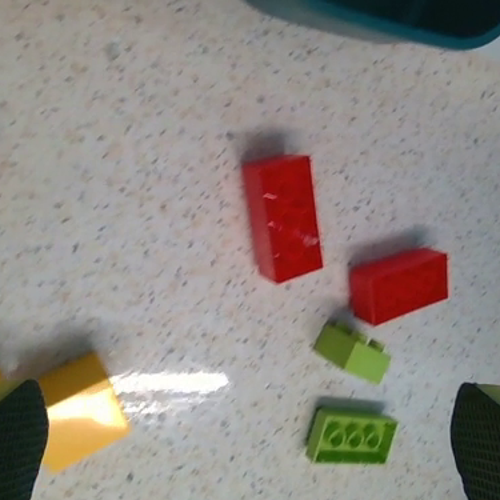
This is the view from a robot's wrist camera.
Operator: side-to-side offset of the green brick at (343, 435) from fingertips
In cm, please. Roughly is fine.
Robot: 6 centimetres right
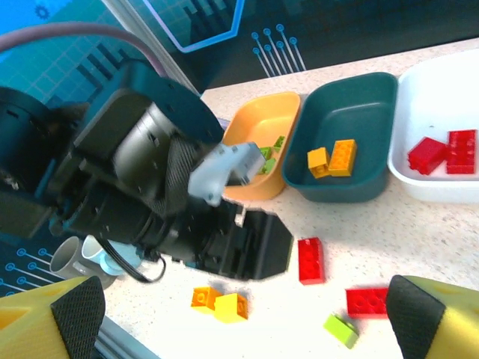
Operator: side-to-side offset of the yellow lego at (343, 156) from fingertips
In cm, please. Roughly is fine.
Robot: 17 centimetres right
